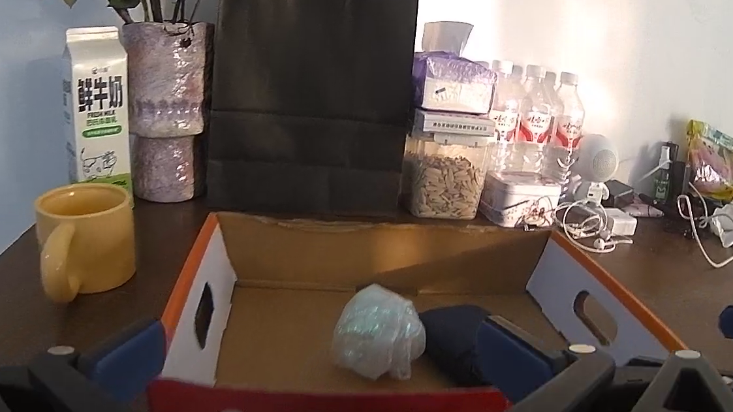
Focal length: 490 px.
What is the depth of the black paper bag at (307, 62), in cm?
61.4
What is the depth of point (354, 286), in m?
0.447
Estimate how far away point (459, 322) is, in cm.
35.2
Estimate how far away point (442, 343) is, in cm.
33.3
